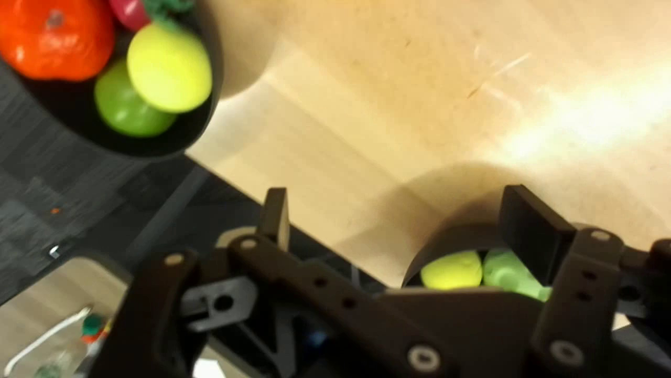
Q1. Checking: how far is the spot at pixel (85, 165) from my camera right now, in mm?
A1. 1436mm or so.

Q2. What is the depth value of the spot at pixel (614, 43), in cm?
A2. Its depth is about 26.7cm.

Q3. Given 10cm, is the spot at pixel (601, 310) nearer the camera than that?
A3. Yes

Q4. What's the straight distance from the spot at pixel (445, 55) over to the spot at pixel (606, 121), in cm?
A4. Roughly 13.2cm.

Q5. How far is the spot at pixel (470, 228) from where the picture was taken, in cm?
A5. 36.0cm.

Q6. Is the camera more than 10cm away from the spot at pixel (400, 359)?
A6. No

